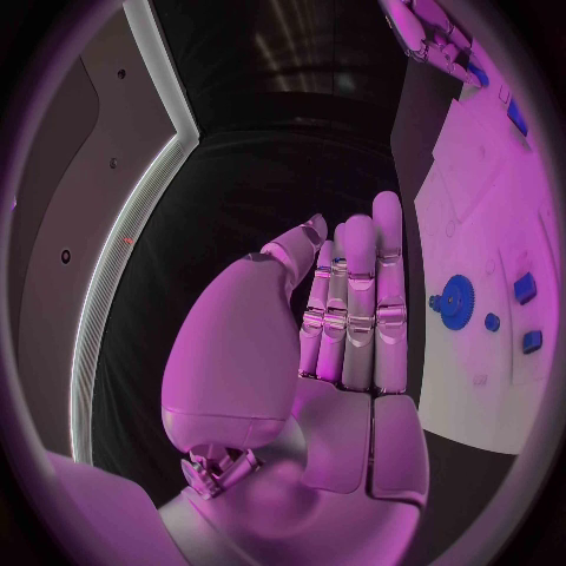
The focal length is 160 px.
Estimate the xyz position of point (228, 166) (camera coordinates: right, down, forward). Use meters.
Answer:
(-0.449, -0.740, 1.095)

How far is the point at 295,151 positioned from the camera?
0.990 m

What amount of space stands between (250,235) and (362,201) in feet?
2.029

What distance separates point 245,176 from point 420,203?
1.029 meters

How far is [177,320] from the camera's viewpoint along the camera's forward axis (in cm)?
75.0

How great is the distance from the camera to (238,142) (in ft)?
3.985

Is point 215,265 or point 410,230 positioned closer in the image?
point 410,230

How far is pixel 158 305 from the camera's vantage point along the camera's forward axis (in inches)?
31.59

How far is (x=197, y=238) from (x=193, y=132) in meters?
1.452

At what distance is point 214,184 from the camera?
3.456 feet

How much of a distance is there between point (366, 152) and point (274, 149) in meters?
0.670

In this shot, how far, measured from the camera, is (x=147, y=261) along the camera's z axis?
3.117 ft

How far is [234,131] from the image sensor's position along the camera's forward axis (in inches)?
52.61

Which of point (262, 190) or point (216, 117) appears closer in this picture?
point (262, 190)

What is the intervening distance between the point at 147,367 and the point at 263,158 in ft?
4.443

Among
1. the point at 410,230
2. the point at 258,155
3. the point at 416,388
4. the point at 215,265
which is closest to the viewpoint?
the point at 416,388

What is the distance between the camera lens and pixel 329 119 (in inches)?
39.20

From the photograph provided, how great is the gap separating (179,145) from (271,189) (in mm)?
1442

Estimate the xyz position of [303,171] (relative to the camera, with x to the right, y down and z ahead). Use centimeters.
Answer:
(11.7, -55.8, 90.1)

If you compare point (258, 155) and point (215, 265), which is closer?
point (215, 265)

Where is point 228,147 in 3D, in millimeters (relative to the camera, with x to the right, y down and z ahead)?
(-522, -1001, 1222)

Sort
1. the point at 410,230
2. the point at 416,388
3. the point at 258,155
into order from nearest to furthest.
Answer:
the point at 416,388
the point at 410,230
the point at 258,155

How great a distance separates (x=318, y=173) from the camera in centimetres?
87.2
